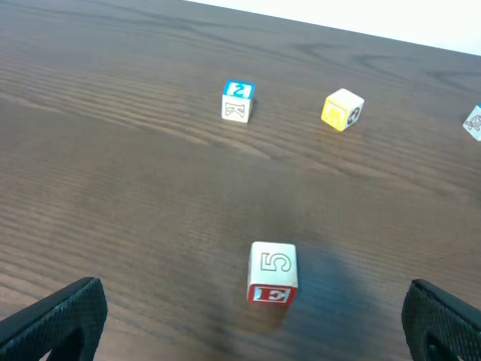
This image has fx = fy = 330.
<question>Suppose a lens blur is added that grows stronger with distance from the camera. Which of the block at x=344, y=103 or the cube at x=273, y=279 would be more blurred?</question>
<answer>the block</answer>
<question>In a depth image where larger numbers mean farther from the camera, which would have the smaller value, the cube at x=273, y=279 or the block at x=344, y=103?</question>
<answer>the cube</answer>
